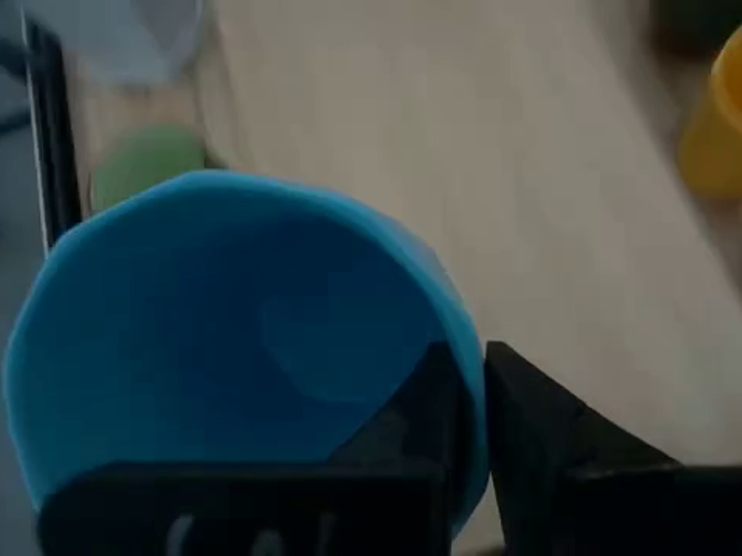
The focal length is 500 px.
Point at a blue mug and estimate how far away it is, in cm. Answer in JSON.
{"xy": [238, 308], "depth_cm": 14.8}
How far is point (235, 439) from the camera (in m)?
0.14
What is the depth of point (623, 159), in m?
0.40
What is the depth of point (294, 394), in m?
0.16
